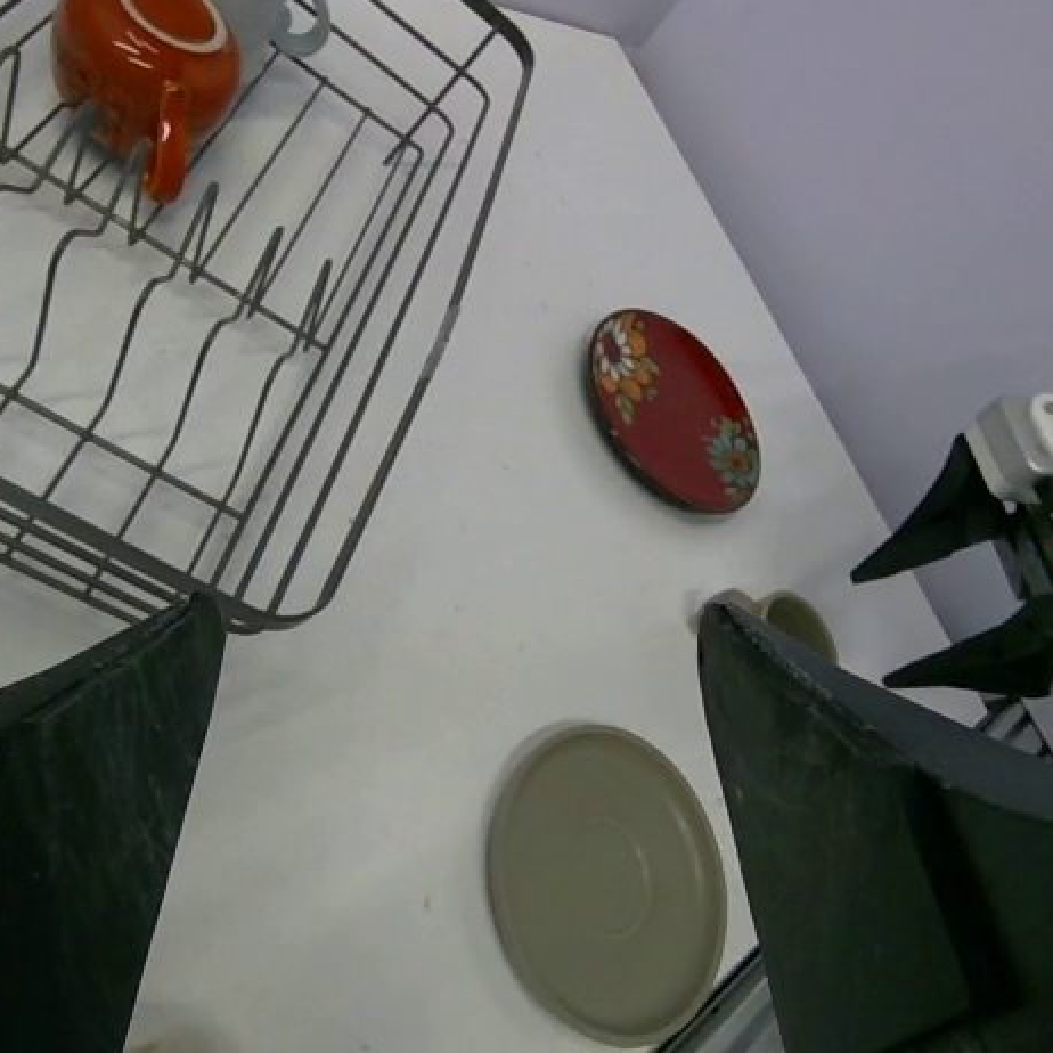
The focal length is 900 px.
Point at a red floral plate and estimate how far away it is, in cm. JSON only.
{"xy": [668, 409], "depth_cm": 62.8}
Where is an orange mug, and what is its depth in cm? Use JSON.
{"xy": [142, 39], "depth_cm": 38.4}
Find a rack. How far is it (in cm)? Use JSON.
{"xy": [133, 397], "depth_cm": 39.8}
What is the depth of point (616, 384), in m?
0.606
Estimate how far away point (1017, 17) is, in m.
0.662
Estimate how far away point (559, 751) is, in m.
0.447
